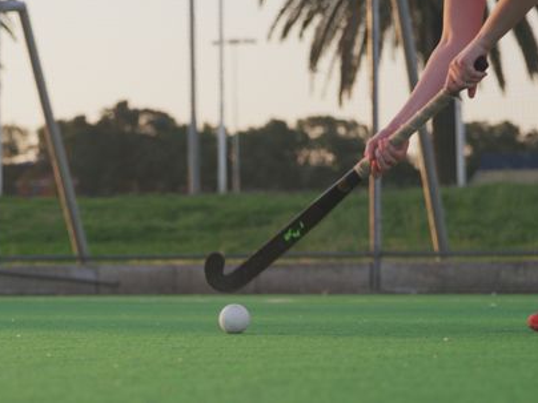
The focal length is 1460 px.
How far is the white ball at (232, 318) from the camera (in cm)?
480.5
